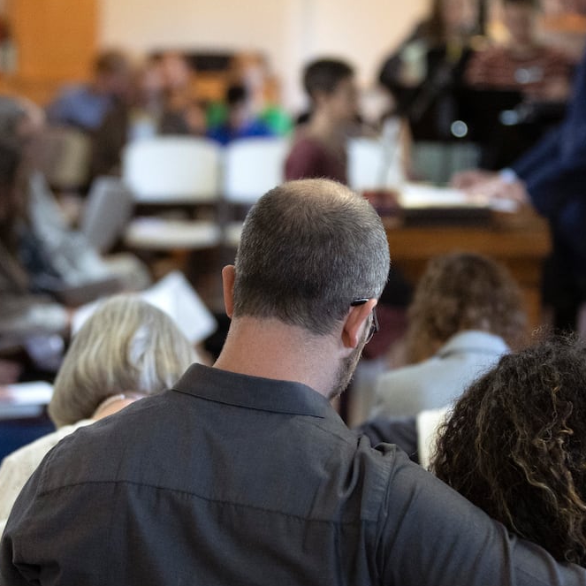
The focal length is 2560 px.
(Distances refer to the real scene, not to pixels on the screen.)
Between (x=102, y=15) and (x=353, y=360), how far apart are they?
18.2 metres

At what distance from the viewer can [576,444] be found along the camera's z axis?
2.65 m

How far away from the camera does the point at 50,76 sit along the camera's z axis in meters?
20.6

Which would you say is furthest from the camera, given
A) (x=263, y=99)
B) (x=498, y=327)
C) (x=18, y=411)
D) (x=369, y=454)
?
(x=263, y=99)

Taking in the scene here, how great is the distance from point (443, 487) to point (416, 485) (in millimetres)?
42

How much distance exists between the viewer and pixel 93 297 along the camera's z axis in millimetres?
9308

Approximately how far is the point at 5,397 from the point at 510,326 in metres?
1.62

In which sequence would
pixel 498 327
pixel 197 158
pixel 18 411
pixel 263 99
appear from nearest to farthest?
1. pixel 498 327
2. pixel 18 411
3. pixel 197 158
4. pixel 263 99

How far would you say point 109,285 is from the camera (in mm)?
9432

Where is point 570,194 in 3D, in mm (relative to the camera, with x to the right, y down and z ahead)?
(761, -271, 7004)

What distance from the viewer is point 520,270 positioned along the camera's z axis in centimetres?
745

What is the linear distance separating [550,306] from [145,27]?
12694 mm

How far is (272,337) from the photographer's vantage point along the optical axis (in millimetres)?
2785

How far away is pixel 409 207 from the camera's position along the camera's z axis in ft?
23.8

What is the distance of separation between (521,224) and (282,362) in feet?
15.3

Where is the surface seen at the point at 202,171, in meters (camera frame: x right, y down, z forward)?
(-0.49, -0.66, 13.86)

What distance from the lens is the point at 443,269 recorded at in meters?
5.25

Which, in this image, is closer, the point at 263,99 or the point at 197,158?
the point at 197,158

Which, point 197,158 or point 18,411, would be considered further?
point 197,158

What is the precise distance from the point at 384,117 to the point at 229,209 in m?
1.68

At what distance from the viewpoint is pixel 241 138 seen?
54.7ft

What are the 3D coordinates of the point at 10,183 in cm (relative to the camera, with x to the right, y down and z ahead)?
(-97, -38, 882)
